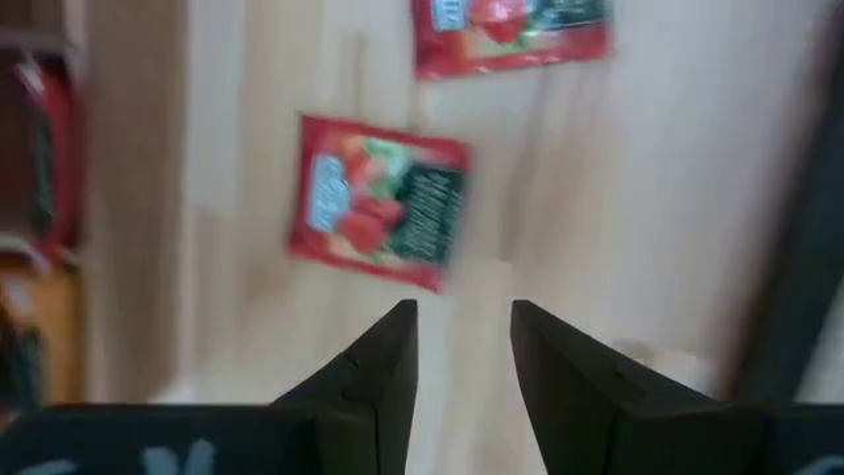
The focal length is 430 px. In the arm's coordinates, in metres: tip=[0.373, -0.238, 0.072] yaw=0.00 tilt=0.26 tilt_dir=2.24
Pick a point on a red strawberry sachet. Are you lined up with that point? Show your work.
Red strawberry sachet: pixel (383, 177)
Spot straight below the gripper: (477, 255)
Error right in the image: about -0.041 m
Error up in the image: about 0.033 m
Image right, in the arm's axes = (cos(yaw), sin(yaw)) = (cos(0.00), sin(0.00)) = (1.000, 0.000)
Image up, in the arm's axes = (-sin(yaw), cos(yaw)) = (0.000, 1.000)
Move = error right * image right + error up * image up = -0.041 * (1.000, 0.000) + 0.033 * (0.000, 1.000) = (-0.041, 0.033) m
Target = tip + move = (0.373, -0.238) + (-0.041, 0.033) = (0.332, -0.205) m
Distance to move = sqrt((-0.041)^2 + 0.033^2) = 0.053 m
Lined up (within 0.02 m)? 0.053 >= 0.02, so no
